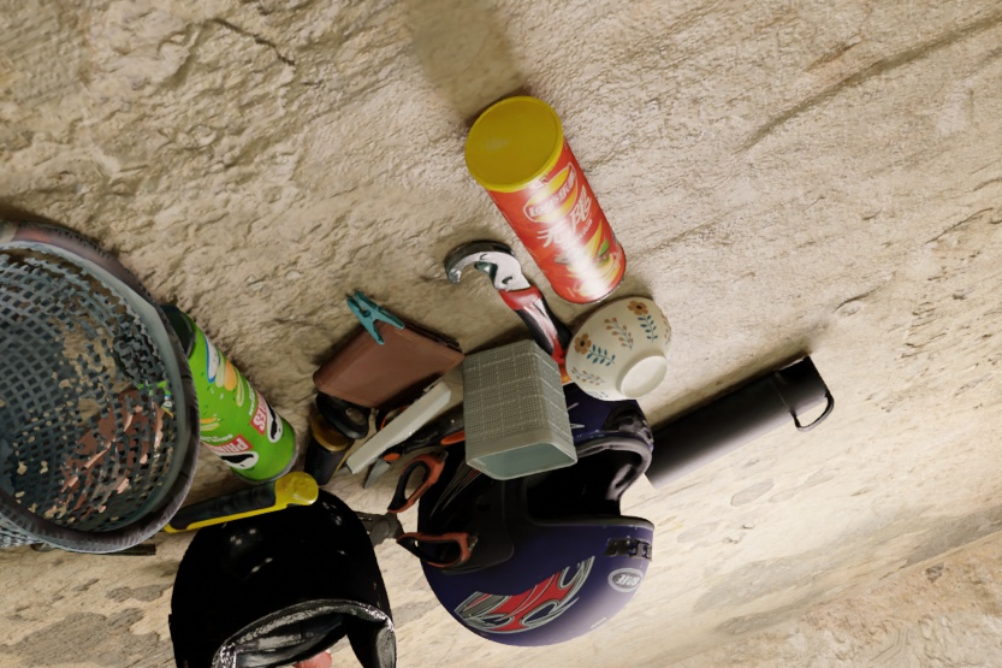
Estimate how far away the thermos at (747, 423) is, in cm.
137.5
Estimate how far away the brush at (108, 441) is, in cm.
96.5
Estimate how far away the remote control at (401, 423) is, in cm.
106.4
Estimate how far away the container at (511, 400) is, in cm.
108.5
